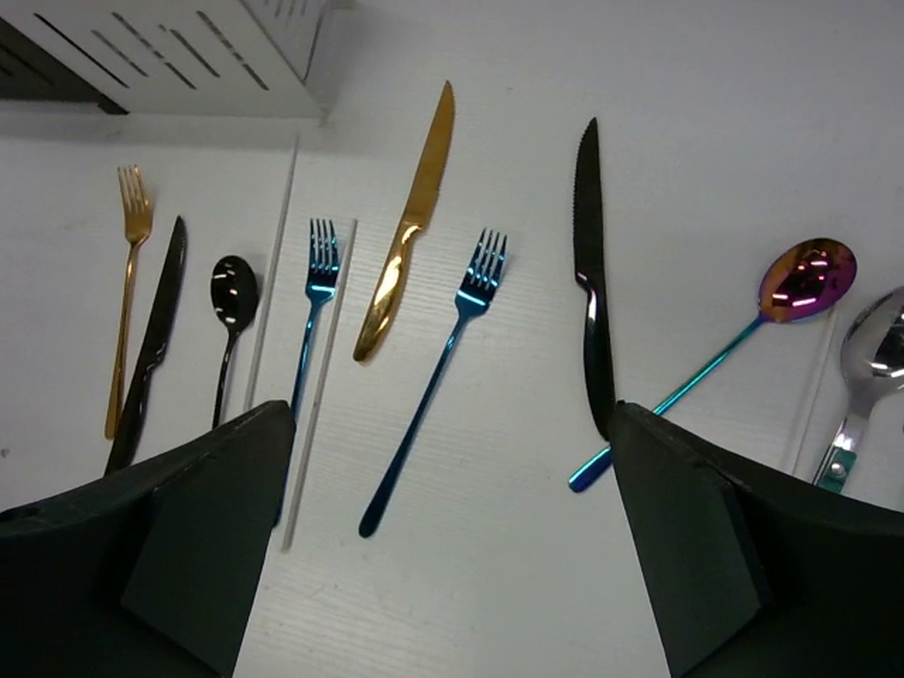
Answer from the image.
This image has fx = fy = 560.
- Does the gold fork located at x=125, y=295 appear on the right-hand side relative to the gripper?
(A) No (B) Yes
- A
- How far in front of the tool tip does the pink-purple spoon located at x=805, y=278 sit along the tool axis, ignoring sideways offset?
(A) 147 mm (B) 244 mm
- A
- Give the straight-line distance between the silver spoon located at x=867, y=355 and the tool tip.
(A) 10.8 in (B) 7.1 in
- A
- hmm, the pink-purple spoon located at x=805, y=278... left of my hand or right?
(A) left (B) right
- B
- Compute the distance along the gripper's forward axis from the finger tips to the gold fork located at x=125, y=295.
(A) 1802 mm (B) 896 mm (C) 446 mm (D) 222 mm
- D
